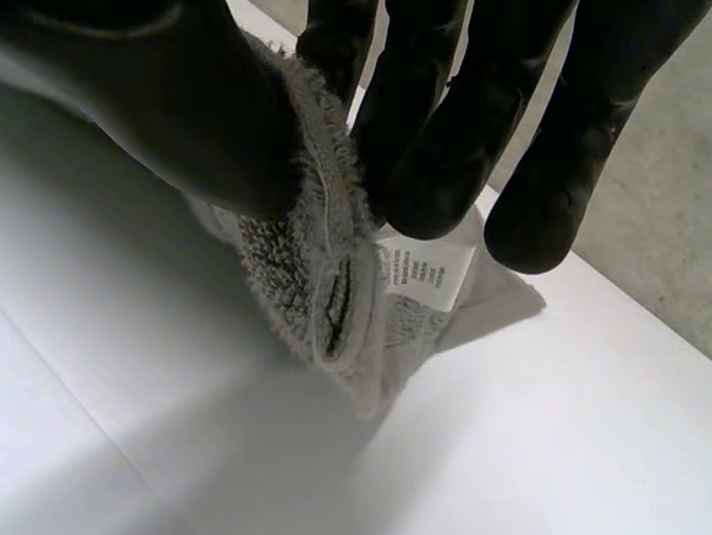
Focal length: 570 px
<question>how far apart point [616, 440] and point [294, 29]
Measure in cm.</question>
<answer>It comes to 60.9 centimetres.</answer>
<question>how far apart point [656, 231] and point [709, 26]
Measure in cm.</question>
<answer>It comes to 19.3 centimetres.</answer>
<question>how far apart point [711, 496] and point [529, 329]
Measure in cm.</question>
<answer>It comes to 17.6 centimetres.</answer>
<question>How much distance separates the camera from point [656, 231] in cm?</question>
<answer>Approximately 57.8 centimetres.</answer>
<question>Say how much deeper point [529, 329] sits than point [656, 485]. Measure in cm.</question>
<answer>That's about 6.1 centimetres.</answer>
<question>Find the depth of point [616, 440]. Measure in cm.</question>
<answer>About 40.9 centimetres from the camera.</answer>
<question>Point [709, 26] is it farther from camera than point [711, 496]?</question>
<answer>Yes</answer>
